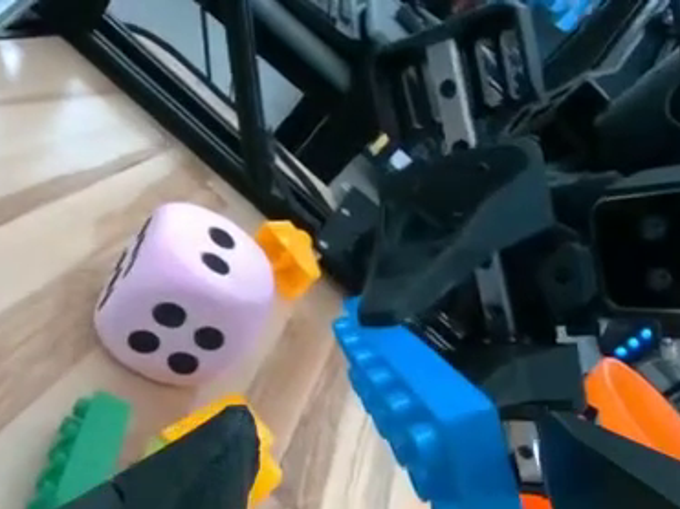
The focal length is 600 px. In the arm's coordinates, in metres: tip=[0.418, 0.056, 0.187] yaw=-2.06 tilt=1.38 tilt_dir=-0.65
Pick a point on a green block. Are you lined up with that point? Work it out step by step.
Green block: at (83, 451)
Spot straight below the gripper: (401, 433)
Offset right in the picture ~ -0.023 m
Offset up in the picture ~ 0.103 m, ignoring height (the point only appears below the landing spot because of the viewpoint)
Picture right, in the arm's axes = (cos(yaw), sin(yaw)) = (cos(-2.06), sin(-2.06)) = (-0.470, -0.883)
Picture up, in the arm's axes = (-sin(yaw), cos(yaw)) = (0.883, -0.470)
Move = offset right * picture right + offset up * picture up = -0.023 * (-0.470, -0.883) + 0.103 * (0.883, -0.470) = (0.102, -0.028) m
Target = tip + move = (0.418, 0.056) + (0.102, -0.028) = (0.520, 0.028) m
Length of the move = sqrt(0.102**2 + (-0.028)**2) = 0.106 m
Lined up (within 0.02 m)? 0.106 >= 0.02, so no
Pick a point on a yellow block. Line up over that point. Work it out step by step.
Yellow block: at (283, 240)
Spot straight below the gripper: (401, 433)
Offset right in the picture ~ 0.047 m, ignoring height (the point only appears left of the landing spot because of the viewpoint)
Offset up in the picture ~ 0.382 m
Picture right, in the arm's axes = (cos(yaw), sin(yaw)) = (cos(-2.06), sin(-2.06)) = (-0.470, -0.883)
Picture up, in the arm's axes = (-sin(yaw), cos(yaw)) = (0.883, -0.470)
Move = offset right * picture right + offset up * picture up = 0.047 * (-0.470, -0.883) + 0.382 * (0.883, -0.470) = (0.315, -0.221) m
Target = tip + move = (0.418, 0.056) + (0.315, -0.221) = (0.733, -0.165) m
Length of the move = sqrt(0.315**2 + (-0.221)**2) = 0.385 m
Lined up before moving (within 0.02 m)? 0.385 >= 0.02, so no
